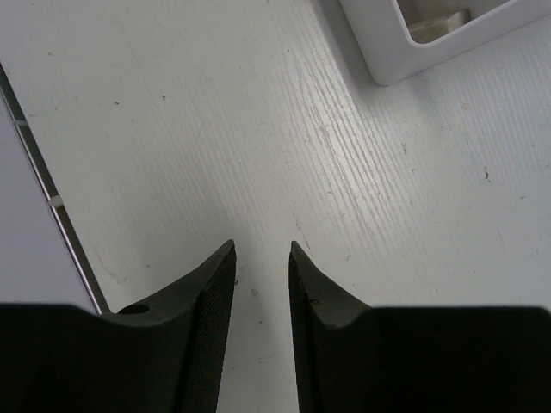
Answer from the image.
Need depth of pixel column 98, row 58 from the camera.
9.6 inches.

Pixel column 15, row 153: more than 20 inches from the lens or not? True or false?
False.

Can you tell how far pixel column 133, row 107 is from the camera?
9.6 inches.

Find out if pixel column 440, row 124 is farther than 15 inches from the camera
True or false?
False.

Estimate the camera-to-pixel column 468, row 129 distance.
9.4 inches.

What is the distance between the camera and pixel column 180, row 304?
3.2 inches.

